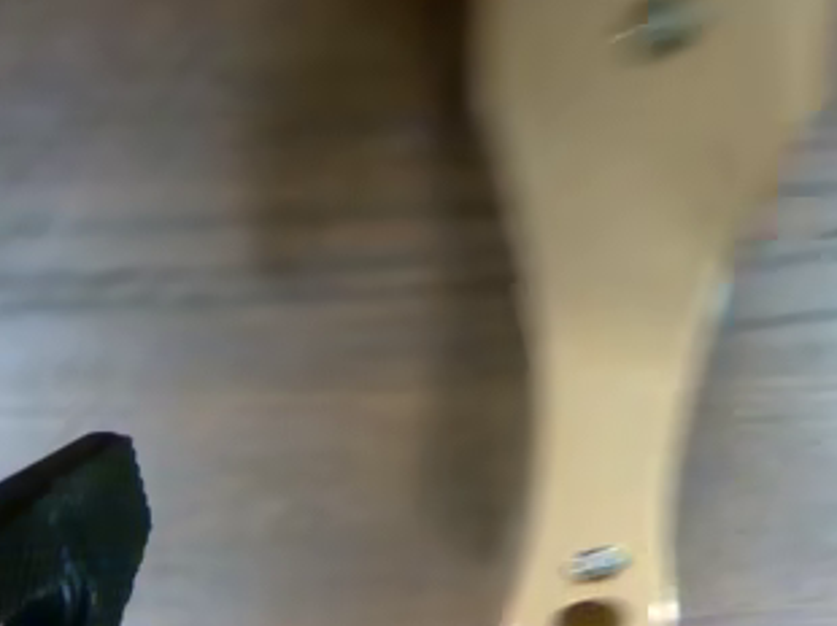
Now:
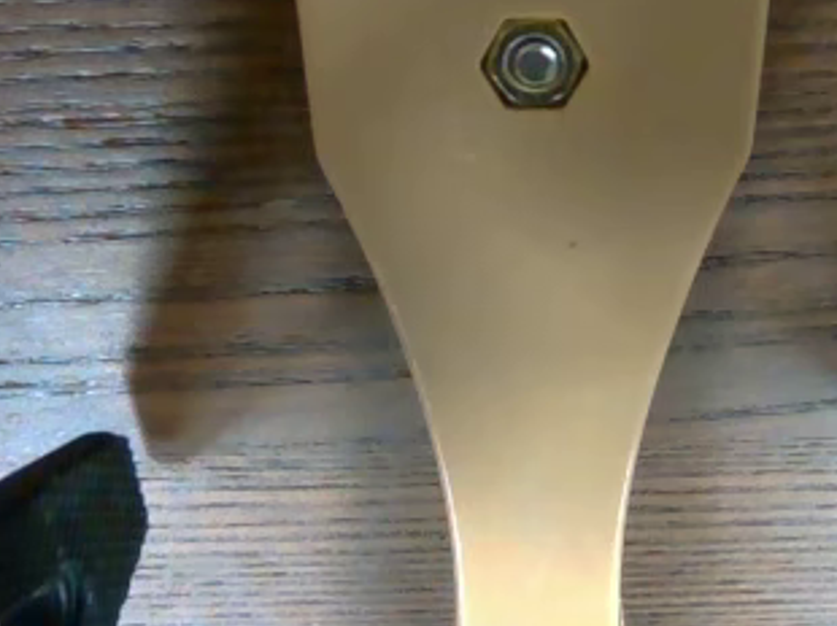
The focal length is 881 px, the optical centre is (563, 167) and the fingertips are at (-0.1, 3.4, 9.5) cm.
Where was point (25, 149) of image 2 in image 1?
[144, 80]
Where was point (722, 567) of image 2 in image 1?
[736, 459]
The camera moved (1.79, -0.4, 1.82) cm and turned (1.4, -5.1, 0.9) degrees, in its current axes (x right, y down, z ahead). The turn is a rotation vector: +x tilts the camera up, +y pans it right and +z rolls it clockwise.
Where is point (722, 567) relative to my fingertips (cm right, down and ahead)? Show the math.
Same point in image 1: (736, 459)
Lens distortion: small
Without the rotation = (736, 459) rotated by (-1.4, 5.1, -0.9) degrees = (826, 486)
Shift in x = 826 - 722 = 104 px
Pixels from centre = 826 - 563 = 263 px
Depth = (focal length * move right - pixels from centre * move ahead) / shift = (881 * 1.79 - 263 * 1.82) / 104 = (1576.99 - 478.66) / 104 = 1098.33 / 104 = 10.6 cm
Right of the camera = (x - centre x) * depth / focal length = (722 - 563) * 10.6 / 881 = 1.9 cm
Down from the camera = (y - centre y) * depth / focal length = (567 - 167) * 10.6 / 881 = 4.8 cm
From the fingertips = (right, down, depth) - fingertips = (1.9, 4.8, 10.6) - (-0.1, 3.4, 9.5) = (2.0, 1.4, 1.1) cm
Between the fingers? maybe
